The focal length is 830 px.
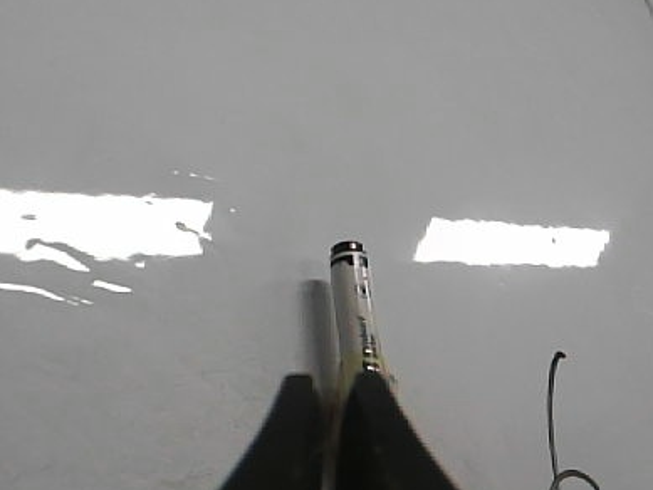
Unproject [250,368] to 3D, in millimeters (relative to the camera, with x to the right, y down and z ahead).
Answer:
(-27, 44, 302)

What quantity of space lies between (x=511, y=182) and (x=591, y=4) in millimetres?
250

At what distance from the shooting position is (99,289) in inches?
11.09

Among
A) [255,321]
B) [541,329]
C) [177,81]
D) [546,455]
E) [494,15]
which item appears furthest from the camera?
[494,15]

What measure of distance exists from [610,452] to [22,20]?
0.320m

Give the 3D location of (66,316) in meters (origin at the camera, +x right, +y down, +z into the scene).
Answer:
(-0.084, 0.023, 0.271)

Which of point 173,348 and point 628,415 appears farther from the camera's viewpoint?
point 628,415

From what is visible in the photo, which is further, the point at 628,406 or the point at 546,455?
the point at 628,406

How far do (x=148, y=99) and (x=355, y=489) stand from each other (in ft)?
0.851

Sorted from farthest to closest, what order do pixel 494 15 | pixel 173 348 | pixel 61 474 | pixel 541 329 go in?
1. pixel 494 15
2. pixel 541 329
3. pixel 173 348
4. pixel 61 474

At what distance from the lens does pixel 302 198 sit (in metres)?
0.355

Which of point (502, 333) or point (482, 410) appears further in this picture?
point (502, 333)

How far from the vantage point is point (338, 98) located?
1.304ft

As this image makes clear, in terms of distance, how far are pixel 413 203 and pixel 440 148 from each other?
4.8 centimetres

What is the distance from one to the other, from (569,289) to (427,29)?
0.550ft

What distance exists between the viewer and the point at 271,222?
33.8cm

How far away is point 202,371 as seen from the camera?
0.291 metres

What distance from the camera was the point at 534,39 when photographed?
1.784 ft

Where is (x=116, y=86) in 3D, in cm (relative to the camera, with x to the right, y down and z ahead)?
(-8.2, -6.2, 32.3)

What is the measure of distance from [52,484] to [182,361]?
0.058 m

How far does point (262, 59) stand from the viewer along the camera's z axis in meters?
0.378

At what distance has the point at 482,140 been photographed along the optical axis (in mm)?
454

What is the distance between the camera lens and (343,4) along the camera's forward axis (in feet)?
1.428
